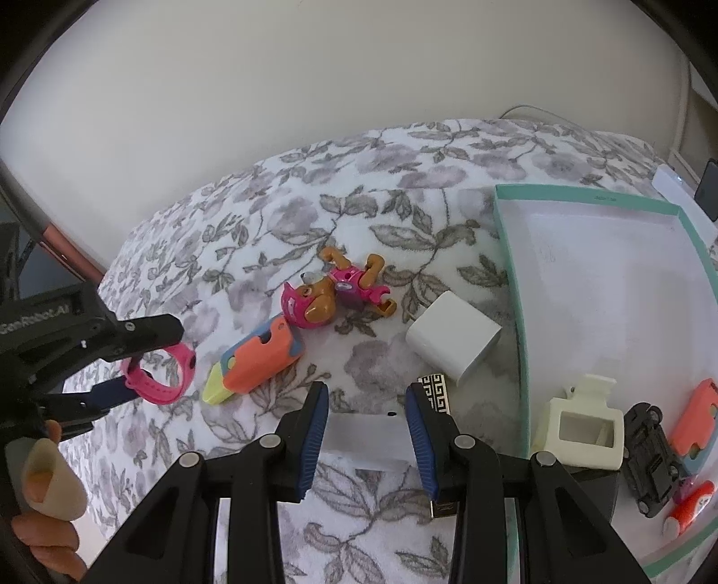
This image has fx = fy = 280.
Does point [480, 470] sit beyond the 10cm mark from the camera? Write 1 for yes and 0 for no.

0

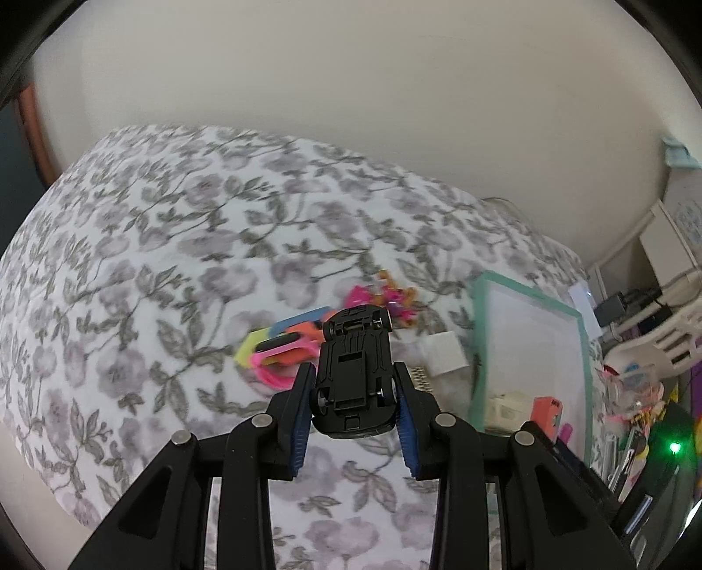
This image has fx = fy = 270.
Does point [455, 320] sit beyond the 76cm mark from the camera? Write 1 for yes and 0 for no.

0

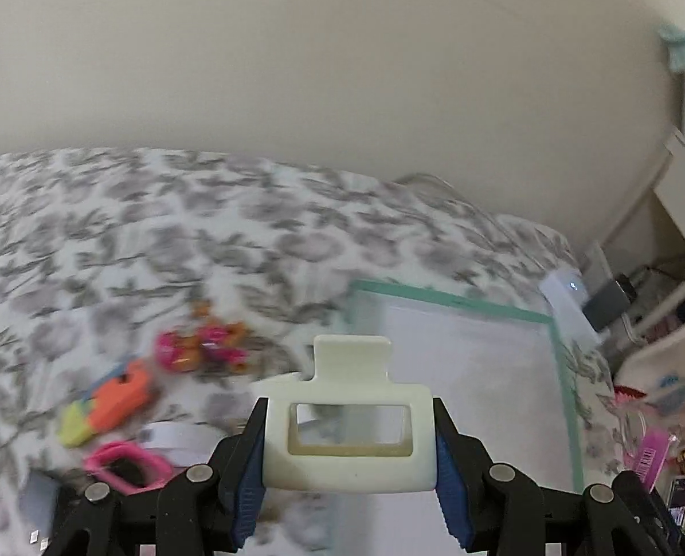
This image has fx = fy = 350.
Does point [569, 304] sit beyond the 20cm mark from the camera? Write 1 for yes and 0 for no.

1

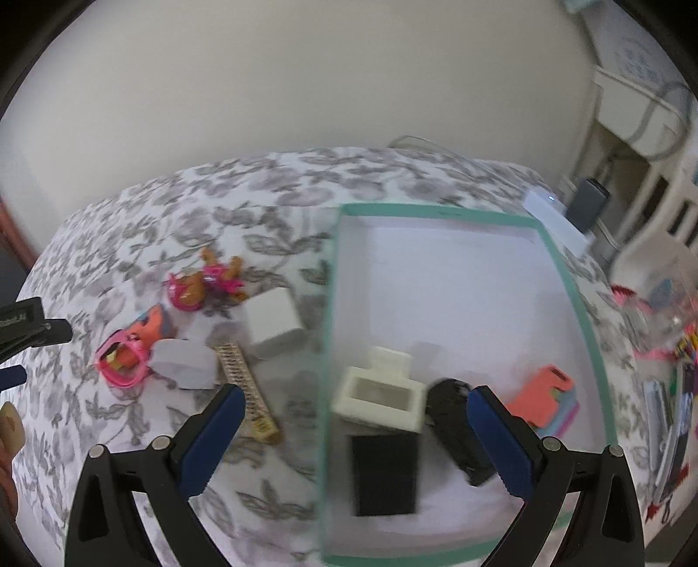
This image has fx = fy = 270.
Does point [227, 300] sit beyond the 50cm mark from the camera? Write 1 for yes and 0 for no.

0

